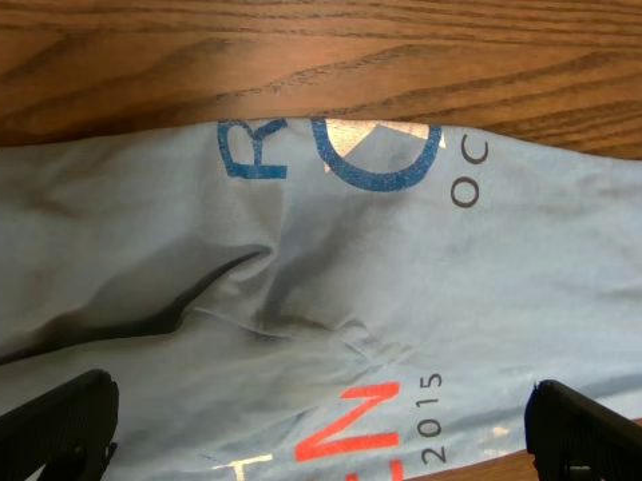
I want to know how far pixel x=375, y=425 is from the camera. Report lengths in inches.

approximately 9.2 in

So how far away from us is the shirt located at x=337, y=267 in this picture? Report lengths in inches.

approximately 8.0 in

Which object, pixel x=50, y=452 or pixel x=218, y=277, has more distance to the camera?

pixel x=218, y=277

Say the depth of pixel x=383, y=303. Report lengths in inches.

approximately 7.9 in

Check which of pixel x=191, y=103 and pixel x=50, y=405 is farther from the camera.

pixel x=191, y=103

Has pixel x=254, y=82 got more than 2.8 in of space between it and the camera?

yes

